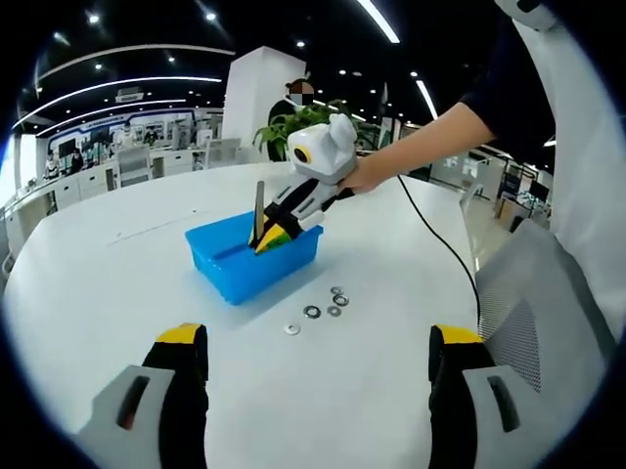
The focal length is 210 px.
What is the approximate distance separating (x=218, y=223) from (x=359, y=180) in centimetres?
21.3

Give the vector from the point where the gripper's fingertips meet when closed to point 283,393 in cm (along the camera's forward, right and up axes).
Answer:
(1.5, -3.1, -7.1)

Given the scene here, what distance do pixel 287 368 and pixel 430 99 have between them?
17.233 feet

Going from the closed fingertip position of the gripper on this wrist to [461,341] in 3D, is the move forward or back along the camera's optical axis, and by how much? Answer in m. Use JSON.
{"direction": "back", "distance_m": 0.043}

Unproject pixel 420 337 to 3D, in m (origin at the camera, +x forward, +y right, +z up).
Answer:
(0.194, 0.118, -0.118)

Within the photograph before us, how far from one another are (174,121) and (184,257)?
19.909 ft

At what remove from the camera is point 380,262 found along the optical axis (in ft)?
1.102

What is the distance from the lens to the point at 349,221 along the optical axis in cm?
48.7

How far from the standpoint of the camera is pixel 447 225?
57.0cm

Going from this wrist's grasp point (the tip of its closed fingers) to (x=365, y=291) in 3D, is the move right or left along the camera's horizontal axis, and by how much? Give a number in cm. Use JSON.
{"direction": "right", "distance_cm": 6.1}

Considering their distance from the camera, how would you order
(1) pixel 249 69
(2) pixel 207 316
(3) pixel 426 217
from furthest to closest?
(1) pixel 249 69
(3) pixel 426 217
(2) pixel 207 316

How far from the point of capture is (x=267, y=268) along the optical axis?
0.234 m

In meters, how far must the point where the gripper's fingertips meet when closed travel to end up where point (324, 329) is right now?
0.095

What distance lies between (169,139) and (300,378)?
6.290 m

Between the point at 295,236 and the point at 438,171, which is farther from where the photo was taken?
the point at 438,171

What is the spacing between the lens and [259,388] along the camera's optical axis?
131mm

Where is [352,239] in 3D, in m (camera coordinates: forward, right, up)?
(0.401, 0.069, -0.010)

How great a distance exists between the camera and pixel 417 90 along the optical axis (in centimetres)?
334.7

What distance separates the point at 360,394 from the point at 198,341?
0.456 feet

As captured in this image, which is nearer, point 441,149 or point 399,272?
point 441,149

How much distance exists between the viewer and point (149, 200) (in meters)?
0.474

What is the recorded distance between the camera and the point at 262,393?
127 millimetres

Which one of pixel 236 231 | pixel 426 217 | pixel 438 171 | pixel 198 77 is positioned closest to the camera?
pixel 236 231

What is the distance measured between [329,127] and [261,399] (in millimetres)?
291

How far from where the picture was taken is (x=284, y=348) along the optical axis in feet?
0.569

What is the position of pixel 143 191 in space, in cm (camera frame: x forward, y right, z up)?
(55.8, -65.3, 16.5)

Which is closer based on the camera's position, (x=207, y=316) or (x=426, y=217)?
(x=207, y=316)
